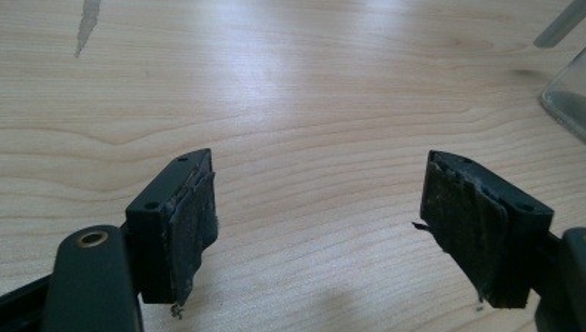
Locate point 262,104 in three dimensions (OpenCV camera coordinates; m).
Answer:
(-0.017, -0.034, 0.176)

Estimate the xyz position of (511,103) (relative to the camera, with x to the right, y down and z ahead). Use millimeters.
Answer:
(166, -48, 245)

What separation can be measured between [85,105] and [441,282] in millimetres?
174

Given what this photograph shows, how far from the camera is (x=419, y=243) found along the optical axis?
0.461ft

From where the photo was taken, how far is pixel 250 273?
11.5 cm

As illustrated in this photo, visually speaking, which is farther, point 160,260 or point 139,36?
point 139,36

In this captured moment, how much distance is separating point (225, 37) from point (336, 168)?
120 mm

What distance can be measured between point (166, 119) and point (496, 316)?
0.17m

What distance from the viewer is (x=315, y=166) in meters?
0.16

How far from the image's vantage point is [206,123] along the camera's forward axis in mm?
157

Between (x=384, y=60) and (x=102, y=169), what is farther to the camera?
(x=384, y=60)

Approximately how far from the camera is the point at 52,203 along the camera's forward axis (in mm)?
113

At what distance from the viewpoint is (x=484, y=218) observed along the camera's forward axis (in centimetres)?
7.4

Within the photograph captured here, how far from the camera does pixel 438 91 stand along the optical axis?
231 mm

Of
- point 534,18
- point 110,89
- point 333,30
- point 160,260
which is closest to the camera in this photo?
point 160,260

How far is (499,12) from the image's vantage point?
15.33 inches

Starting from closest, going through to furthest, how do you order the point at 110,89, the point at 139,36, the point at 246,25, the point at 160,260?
the point at 160,260, the point at 110,89, the point at 139,36, the point at 246,25

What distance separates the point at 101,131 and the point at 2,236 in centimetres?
5.4

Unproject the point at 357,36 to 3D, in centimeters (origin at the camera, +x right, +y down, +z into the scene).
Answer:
(5.1, -10.3, 25.7)

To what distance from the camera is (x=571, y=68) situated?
236 millimetres

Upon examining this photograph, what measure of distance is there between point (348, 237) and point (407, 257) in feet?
0.09

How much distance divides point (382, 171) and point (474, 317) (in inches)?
2.88

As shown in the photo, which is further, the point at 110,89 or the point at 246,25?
the point at 246,25
